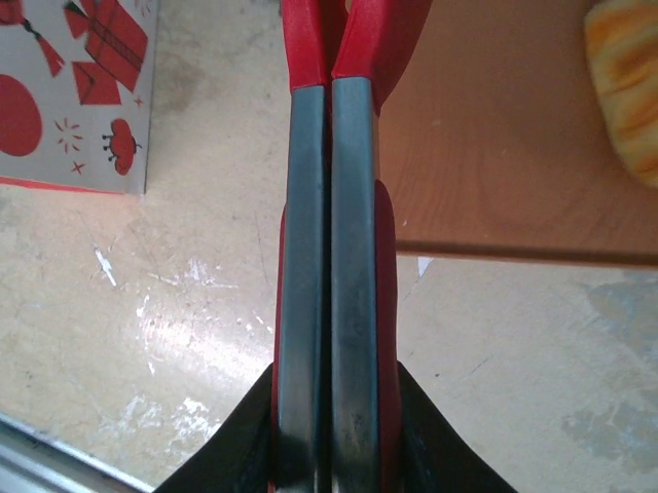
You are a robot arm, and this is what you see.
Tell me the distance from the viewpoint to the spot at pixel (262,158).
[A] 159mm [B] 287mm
B

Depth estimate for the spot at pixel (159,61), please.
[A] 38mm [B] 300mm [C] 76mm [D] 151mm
B

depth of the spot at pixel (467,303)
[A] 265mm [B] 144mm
A

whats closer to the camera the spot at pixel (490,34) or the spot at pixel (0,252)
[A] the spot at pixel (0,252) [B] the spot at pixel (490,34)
B

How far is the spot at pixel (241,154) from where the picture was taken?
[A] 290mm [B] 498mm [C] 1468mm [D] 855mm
A

